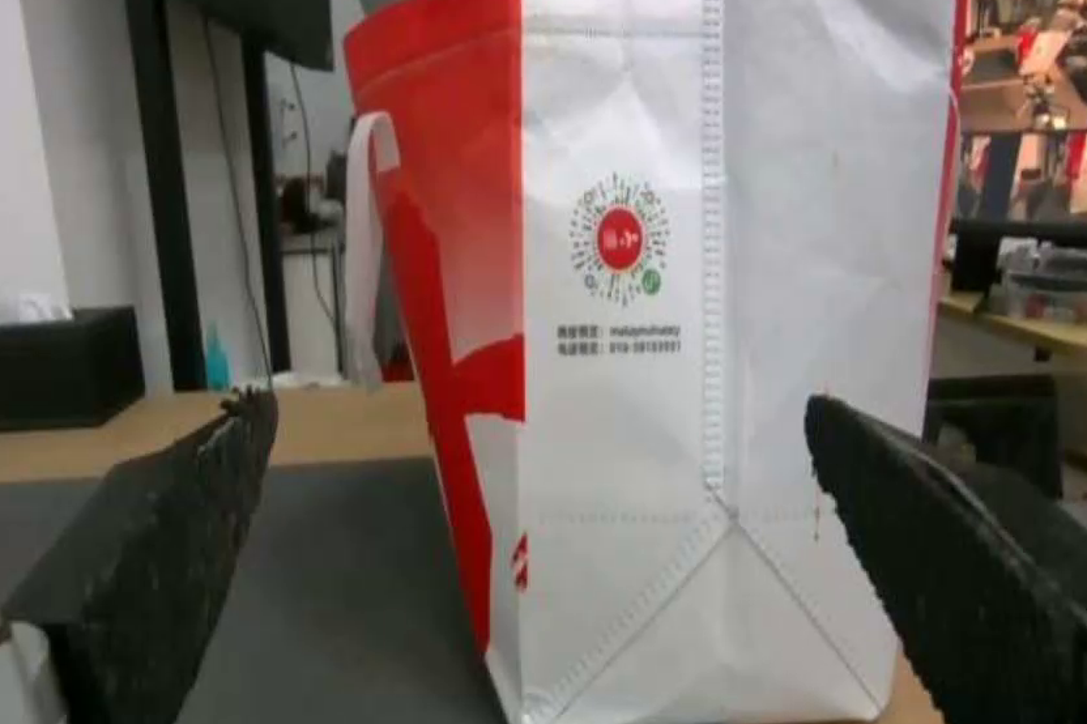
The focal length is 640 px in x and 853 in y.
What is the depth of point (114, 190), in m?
0.966
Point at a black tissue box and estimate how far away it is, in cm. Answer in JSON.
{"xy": [65, 374], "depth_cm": 75.4}
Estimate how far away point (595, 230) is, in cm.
29.5
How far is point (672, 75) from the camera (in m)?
0.294
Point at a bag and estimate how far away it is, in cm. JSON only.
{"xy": [657, 184], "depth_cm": 29.5}
